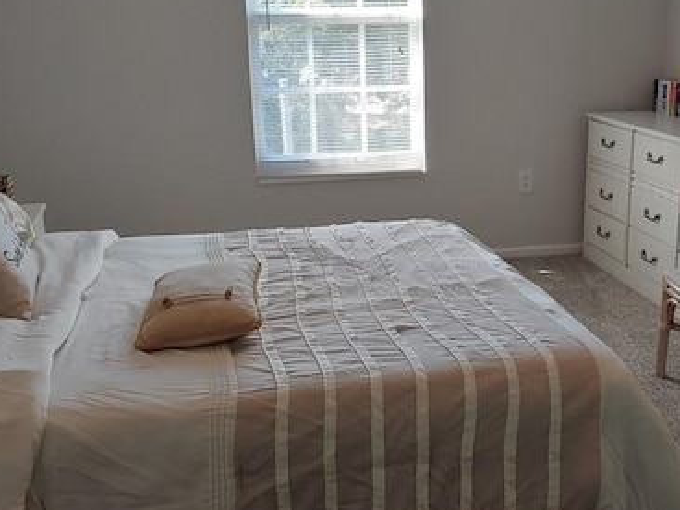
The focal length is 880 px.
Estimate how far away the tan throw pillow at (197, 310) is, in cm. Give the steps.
Endpoints: (135, 335), (261, 314)
Real size: about 29.8 cm
Apparent size = sqrt((261 - 135)^2 + (335 - 314)^2) = 128 px
Distance from the camera = focal length * real size / apparent size = 880 * 29.8 / 128 = 204.9 cm
